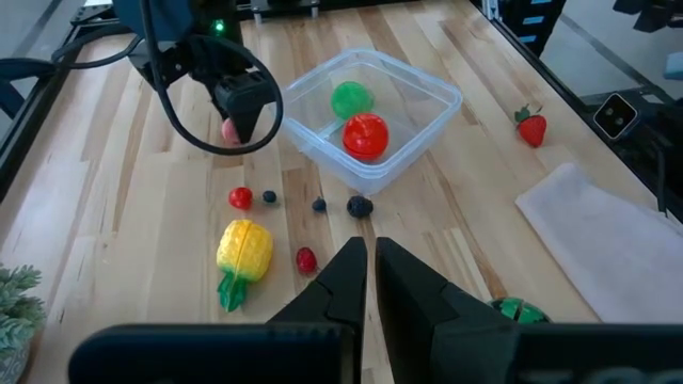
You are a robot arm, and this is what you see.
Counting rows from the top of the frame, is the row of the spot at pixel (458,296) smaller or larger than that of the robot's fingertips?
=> larger
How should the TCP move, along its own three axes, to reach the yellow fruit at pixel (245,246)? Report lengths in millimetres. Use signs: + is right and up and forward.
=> -98, -92, 175
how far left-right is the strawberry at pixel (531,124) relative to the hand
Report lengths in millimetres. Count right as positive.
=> 220
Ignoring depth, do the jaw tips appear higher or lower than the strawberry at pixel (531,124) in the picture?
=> lower
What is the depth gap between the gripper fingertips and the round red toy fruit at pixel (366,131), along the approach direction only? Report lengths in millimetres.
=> 287
